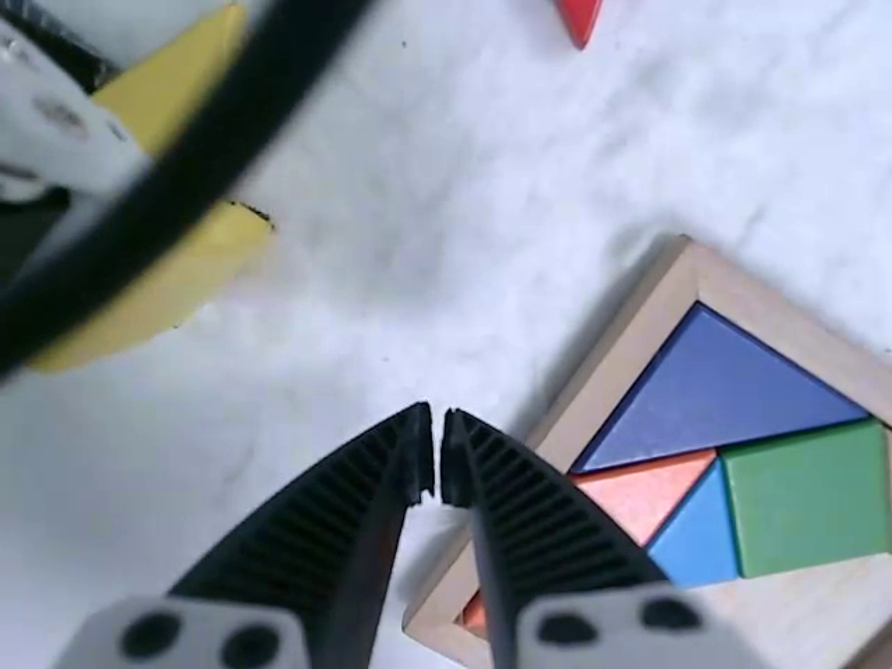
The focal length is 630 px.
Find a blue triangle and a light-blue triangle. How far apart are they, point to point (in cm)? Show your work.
Blue triangle: at (711, 389), depth ≈ 13.9 cm
Light-blue triangle: at (697, 535), depth ≈ 14.9 cm
Difference across the image ≈ 3.5 cm
Depth difference = 14.9 - 13.9 = 1.0 cm
Straight-line distance = √(difference across the image² + depth difference²) = √(3.5² + 1.0²) = 3.6 cm
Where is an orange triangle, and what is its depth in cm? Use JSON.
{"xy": [647, 495], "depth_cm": 14.7}
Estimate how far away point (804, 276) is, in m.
0.143
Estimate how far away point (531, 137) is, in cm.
13.7
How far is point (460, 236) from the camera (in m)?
0.144
